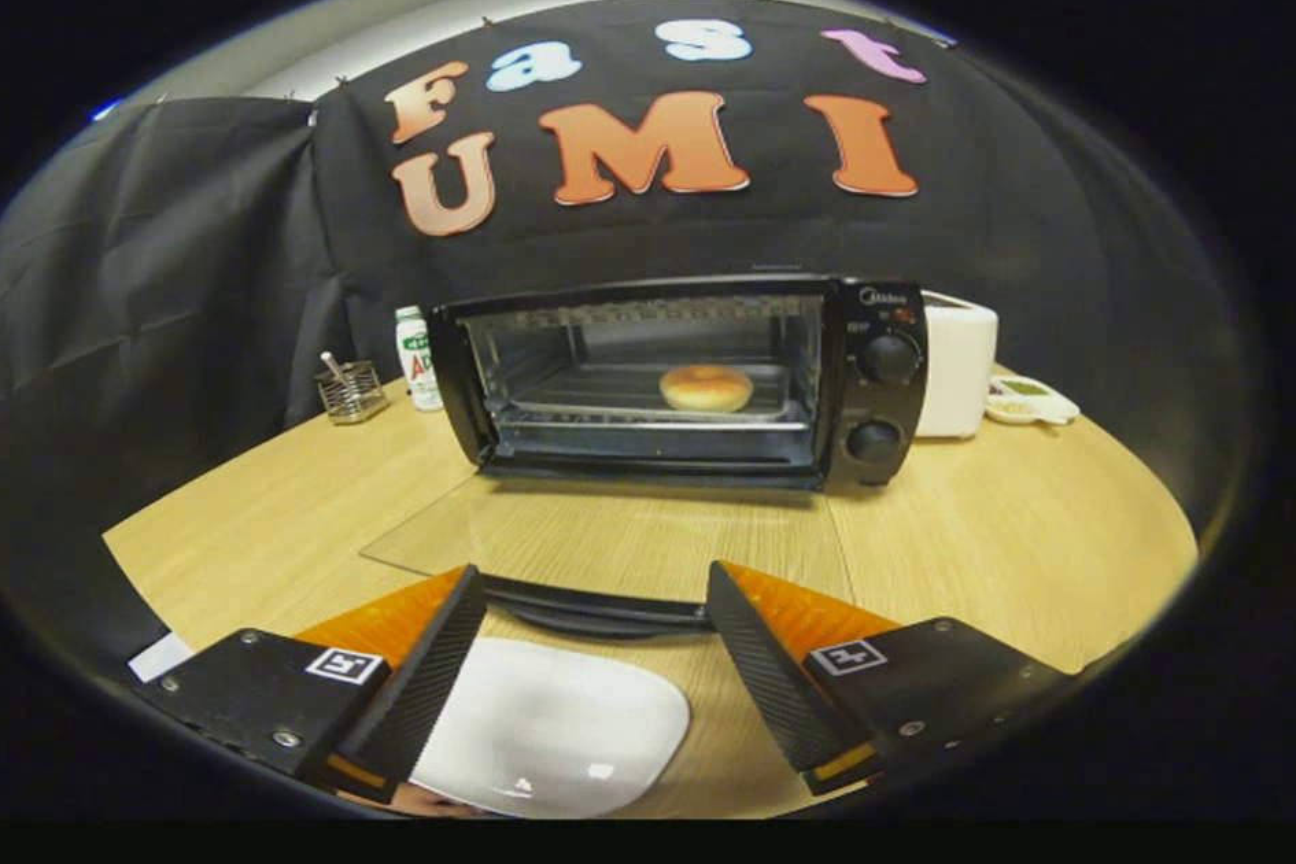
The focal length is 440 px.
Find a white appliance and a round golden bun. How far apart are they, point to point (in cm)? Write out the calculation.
White appliance: pixel (957, 366), depth ≈ 30.2 cm
Round golden bun: pixel (706, 387), depth ≈ 33.1 cm
Difference across the image ≈ 25.3 cm
Depth difference = 33.1 - 30.2 = 2.9 cm
Total distance = √(difference across the image² + depth difference²) = √(25.3² + 2.9²) = 25.5 cm
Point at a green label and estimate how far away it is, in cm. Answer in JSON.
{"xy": [416, 357], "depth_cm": 64.9}
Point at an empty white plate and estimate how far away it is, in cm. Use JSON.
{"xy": [553, 730], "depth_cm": 15.0}
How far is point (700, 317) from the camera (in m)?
0.275
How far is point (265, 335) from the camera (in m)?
0.907
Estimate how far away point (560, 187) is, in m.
0.777
